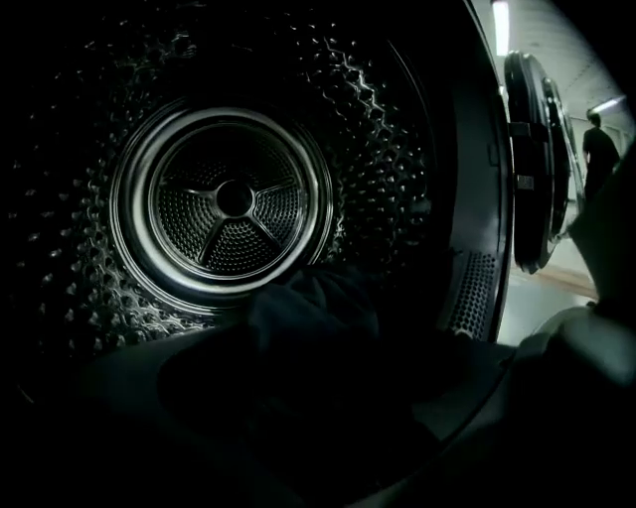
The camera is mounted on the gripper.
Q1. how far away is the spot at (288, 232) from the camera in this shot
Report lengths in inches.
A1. Around 17.3 inches

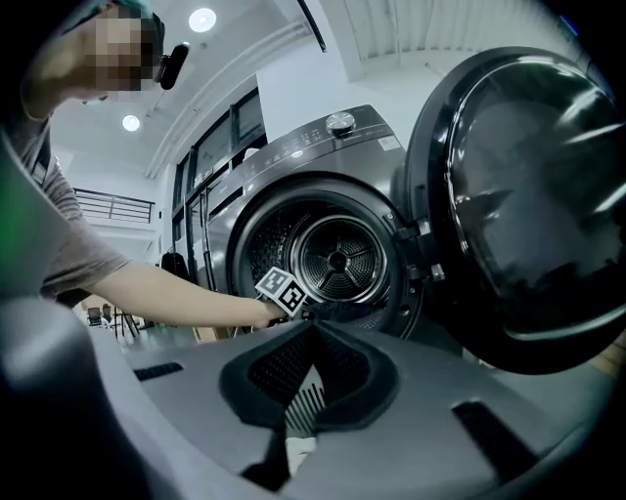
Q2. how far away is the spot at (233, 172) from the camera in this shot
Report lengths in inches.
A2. Around 15.2 inches

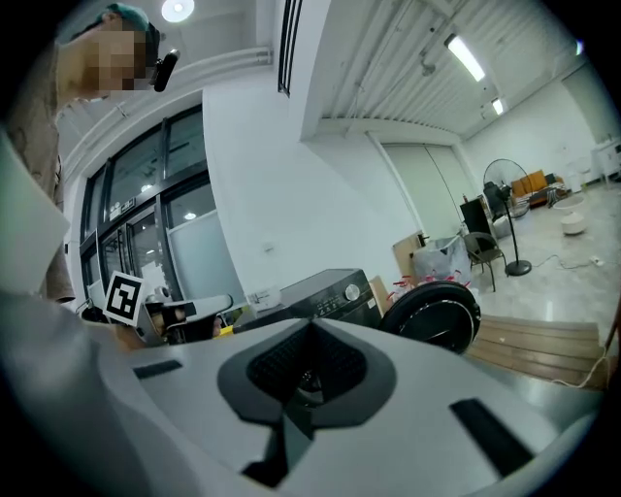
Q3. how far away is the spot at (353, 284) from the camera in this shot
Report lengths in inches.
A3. Around 21.6 inches

